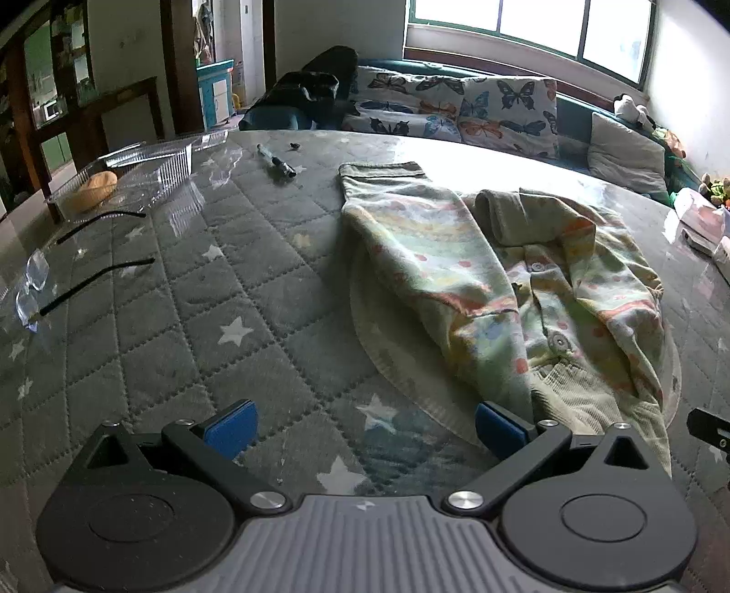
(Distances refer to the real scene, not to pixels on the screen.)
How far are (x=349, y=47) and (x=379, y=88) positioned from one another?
0.30m

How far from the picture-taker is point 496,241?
0.28 meters

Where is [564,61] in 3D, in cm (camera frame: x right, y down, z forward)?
(151.7, -201.5, 169.9)

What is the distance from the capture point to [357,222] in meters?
0.25

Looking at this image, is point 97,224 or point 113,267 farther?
point 97,224

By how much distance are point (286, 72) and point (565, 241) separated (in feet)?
6.85

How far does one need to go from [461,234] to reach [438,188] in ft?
0.28

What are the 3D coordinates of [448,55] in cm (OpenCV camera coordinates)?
(51.7, -172.3, 165.0)

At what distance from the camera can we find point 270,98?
3.800 feet

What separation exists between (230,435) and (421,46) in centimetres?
272.3

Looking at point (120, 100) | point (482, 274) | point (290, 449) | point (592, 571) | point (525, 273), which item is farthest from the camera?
point (120, 100)

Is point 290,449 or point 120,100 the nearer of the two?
point 290,449

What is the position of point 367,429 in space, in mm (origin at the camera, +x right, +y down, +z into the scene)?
(0, 53, 162)

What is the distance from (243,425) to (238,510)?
0.200 feet

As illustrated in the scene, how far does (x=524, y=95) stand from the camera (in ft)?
4.57

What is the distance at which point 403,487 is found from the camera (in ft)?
0.47

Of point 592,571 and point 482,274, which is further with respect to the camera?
point 482,274

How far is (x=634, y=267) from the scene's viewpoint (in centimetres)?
27.6

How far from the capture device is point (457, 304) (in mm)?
197

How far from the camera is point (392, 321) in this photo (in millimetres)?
213

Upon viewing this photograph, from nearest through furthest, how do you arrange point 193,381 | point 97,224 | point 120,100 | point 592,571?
point 592,571, point 193,381, point 97,224, point 120,100

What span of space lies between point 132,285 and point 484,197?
313mm

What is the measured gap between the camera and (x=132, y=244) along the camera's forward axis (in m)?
0.26
